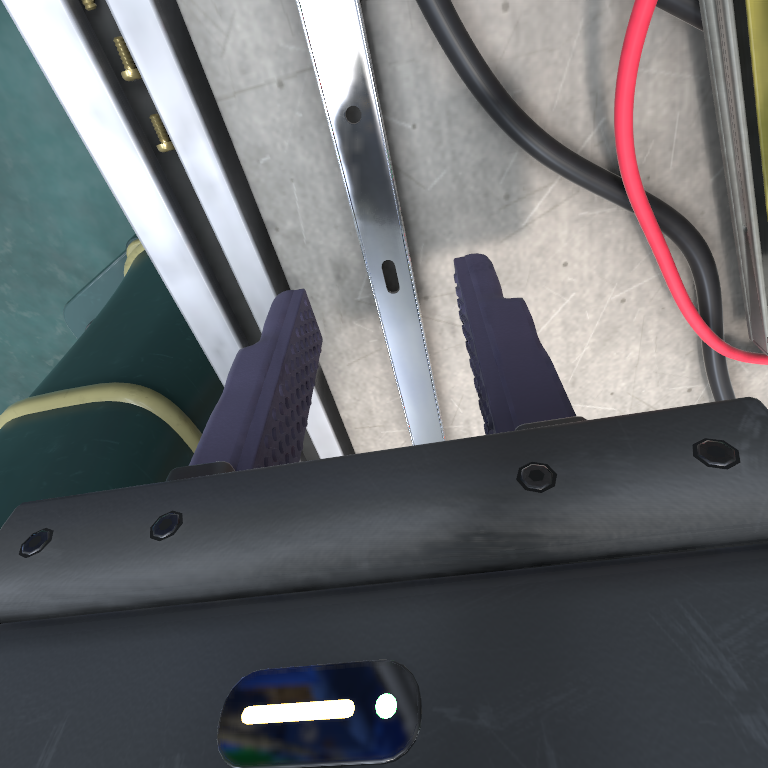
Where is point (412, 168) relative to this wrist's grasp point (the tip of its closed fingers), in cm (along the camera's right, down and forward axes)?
(1.0, -5.1, 2.1)

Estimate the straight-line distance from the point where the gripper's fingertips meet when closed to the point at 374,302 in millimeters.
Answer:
57

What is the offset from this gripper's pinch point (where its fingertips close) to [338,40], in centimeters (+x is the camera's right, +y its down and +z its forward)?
(-1.3, -7.5, -1.0)

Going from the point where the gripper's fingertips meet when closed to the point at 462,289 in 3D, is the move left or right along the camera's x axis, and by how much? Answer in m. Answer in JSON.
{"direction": "right", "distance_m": 0.021}

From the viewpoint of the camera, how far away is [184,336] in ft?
1.888

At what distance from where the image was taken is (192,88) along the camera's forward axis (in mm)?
155

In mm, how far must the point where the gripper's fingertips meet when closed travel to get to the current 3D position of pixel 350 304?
59

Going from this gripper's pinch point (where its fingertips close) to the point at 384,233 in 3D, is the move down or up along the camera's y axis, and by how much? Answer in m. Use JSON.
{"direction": "up", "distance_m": 0.030}

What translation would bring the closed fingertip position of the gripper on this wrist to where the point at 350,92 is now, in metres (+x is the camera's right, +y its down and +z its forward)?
(-0.011, -0.064, -0.002)

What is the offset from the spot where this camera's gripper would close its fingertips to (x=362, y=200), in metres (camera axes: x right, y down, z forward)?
(-0.008, -0.039, 0.019)

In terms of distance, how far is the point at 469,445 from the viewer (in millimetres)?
66

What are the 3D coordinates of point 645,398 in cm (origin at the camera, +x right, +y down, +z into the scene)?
(13.2, 0.7, 24.0)

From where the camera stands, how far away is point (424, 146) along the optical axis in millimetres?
167

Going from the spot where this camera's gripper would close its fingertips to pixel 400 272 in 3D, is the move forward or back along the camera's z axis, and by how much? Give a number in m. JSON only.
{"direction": "forward", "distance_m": 0.036}

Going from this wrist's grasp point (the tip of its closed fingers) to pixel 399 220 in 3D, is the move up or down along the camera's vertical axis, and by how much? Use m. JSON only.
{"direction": "up", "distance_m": 0.033}

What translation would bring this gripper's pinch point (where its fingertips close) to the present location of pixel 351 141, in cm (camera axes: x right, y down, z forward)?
(-1.1, -5.4, 0.7)

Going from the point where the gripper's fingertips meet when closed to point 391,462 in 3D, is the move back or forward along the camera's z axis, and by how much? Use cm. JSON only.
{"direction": "back", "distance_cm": 8.4}

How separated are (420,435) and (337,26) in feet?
0.561
